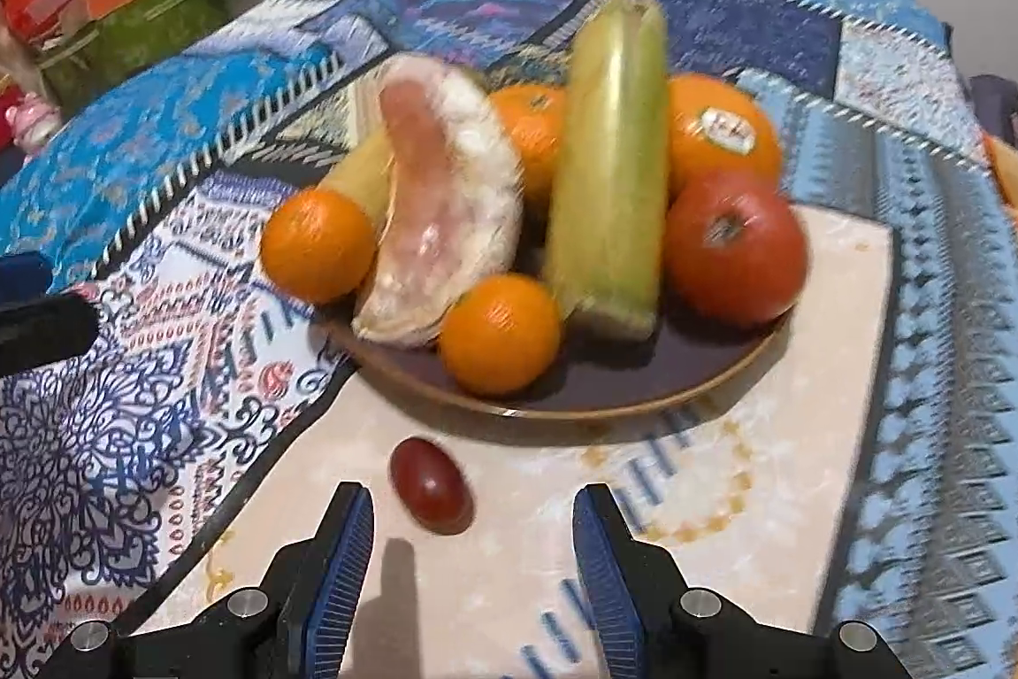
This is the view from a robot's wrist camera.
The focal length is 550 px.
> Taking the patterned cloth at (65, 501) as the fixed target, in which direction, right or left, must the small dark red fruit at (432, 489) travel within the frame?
Left
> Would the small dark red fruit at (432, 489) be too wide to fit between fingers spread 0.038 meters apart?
No
